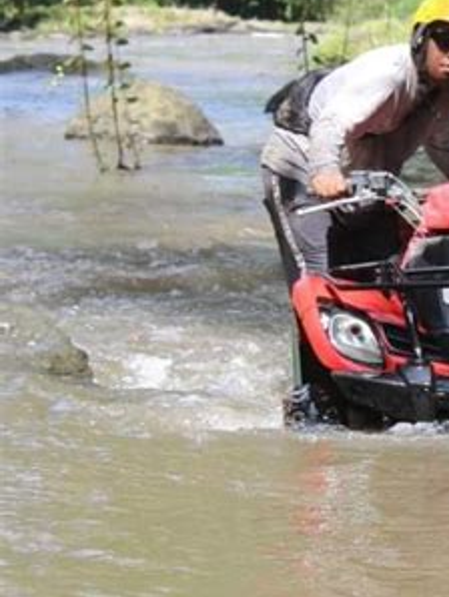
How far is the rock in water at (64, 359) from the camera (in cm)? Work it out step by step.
Edges: (42, 362), (90, 362)
Physical span ~ 21.3 cm
Apparent span = 90 - 42 = 48 px
Focal length ~ 3040 px
Distance = focal length * physical span / apparent span = 3040 * 21.3 / 48 = 1349.0 cm
